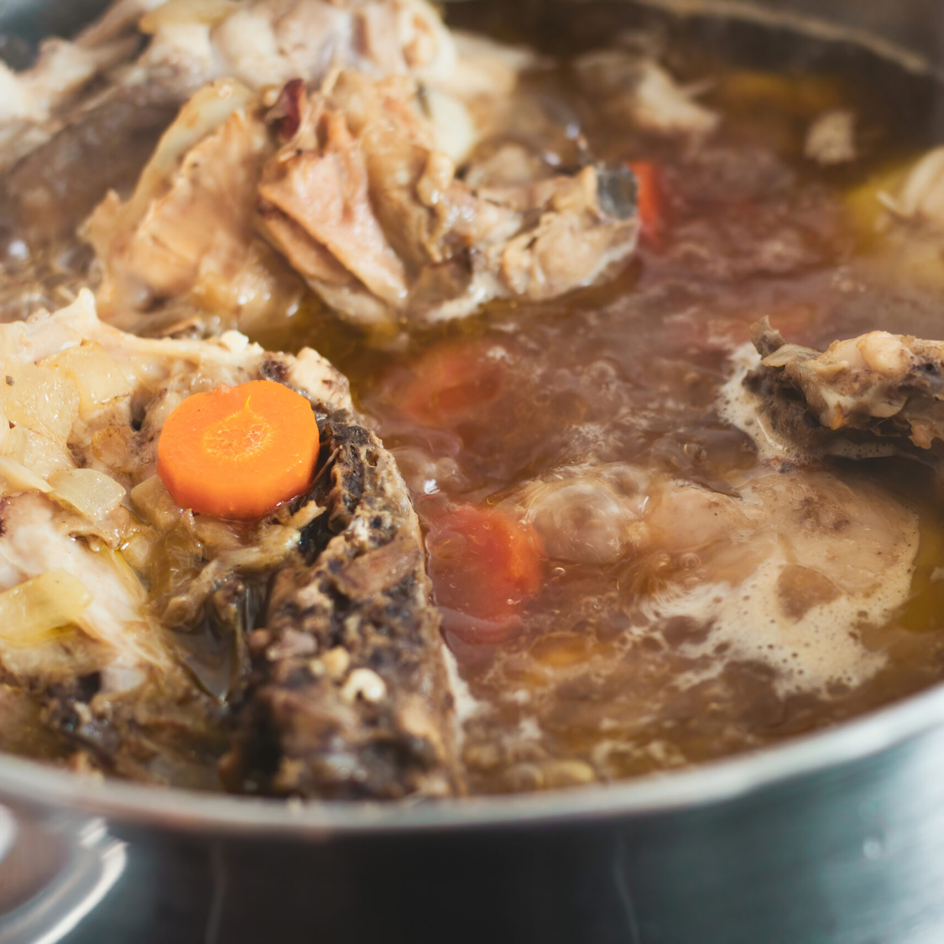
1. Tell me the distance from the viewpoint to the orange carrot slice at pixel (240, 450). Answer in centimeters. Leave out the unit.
26.9
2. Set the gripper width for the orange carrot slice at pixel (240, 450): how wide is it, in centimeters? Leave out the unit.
2.6
